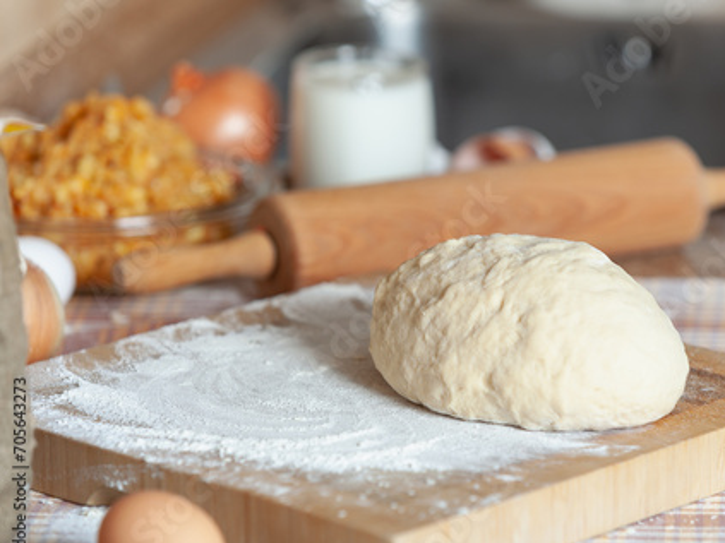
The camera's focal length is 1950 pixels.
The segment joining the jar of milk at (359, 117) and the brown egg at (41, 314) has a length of 313 mm.
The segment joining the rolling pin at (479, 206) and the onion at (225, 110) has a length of 243 mm.
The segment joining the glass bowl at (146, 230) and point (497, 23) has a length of 586 mm.
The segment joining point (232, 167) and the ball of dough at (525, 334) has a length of 357 mm.
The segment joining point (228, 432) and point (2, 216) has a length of 138 mm.
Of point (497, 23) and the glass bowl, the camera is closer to the glass bowl.
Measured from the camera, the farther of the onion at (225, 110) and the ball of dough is the onion.
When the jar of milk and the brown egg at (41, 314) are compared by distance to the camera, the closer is the brown egg.
